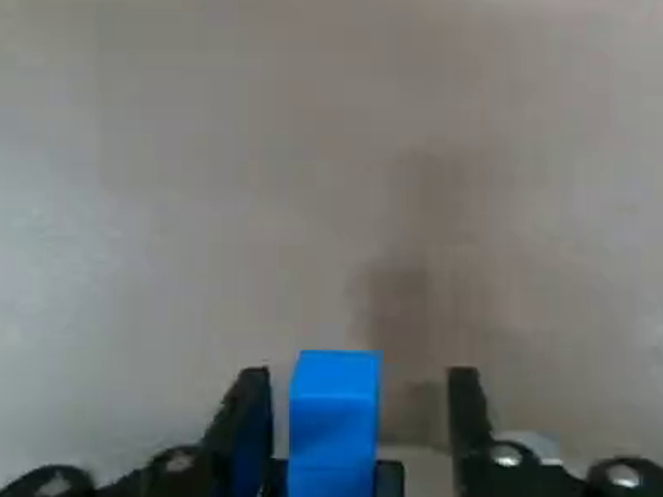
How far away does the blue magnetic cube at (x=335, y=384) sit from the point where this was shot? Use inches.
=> The camera is 5.0 in from the blue magnetic cube at (x=335, y=384).
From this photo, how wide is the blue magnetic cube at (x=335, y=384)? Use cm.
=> 1.7 cm wide.
